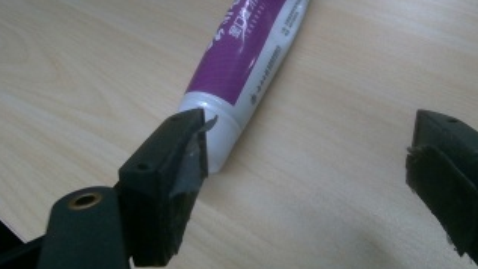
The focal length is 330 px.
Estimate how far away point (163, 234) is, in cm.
6.8
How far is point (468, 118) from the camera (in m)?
0.157
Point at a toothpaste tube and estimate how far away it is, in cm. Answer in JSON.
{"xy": [246, 50], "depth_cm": 15.1}
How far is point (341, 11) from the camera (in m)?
0.205
